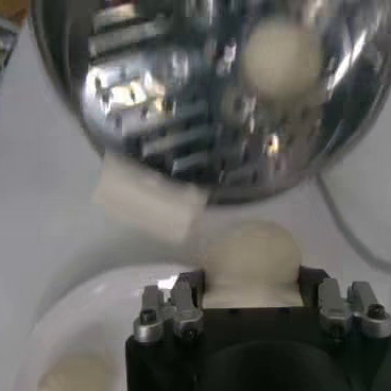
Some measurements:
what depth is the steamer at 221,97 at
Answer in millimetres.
339 mm.
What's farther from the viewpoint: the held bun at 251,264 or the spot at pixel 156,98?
The spot at pixel 156,98.
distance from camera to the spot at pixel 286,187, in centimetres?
26.3 cm.
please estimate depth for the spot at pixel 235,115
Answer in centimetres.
33.7 cm.
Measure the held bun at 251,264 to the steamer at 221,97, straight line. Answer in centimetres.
18.0 cm.
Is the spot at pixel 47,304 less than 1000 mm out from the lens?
Yes.
